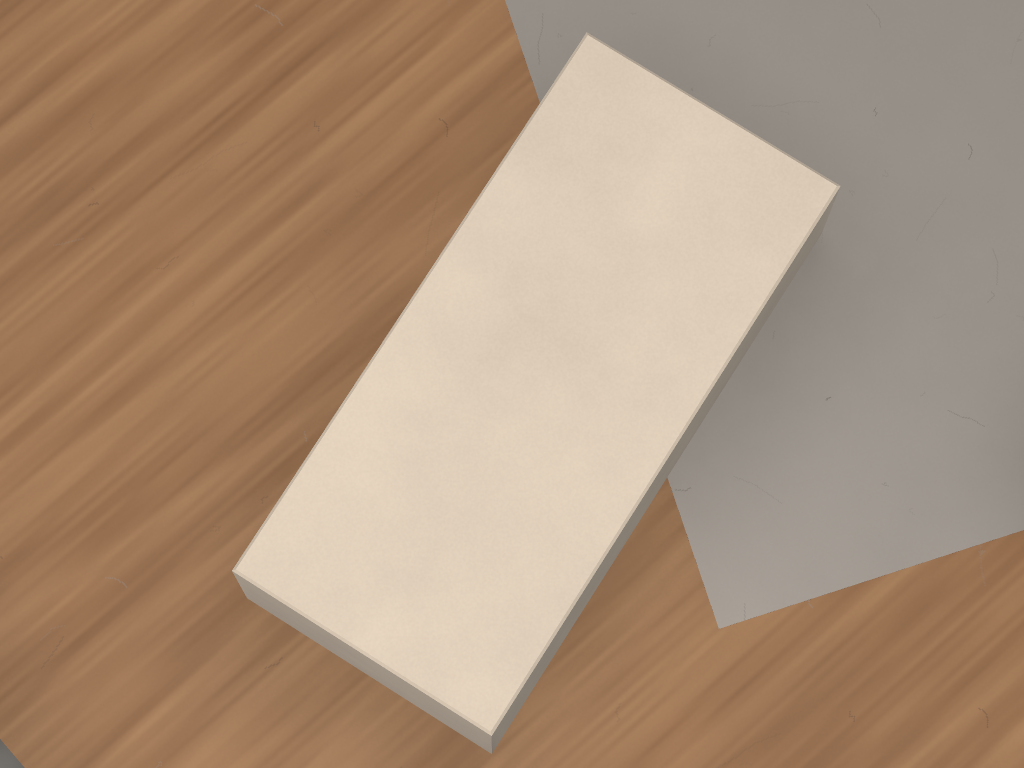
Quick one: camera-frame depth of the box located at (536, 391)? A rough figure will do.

~838 mm

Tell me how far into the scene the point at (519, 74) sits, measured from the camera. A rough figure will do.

~913 mm

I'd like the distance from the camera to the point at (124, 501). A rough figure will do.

~887 mm

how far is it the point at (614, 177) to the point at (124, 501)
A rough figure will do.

~167 mm

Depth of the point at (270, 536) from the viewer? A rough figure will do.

~830 mm

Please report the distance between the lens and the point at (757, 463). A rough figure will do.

~889 mm

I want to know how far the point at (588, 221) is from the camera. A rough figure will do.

~848 mm

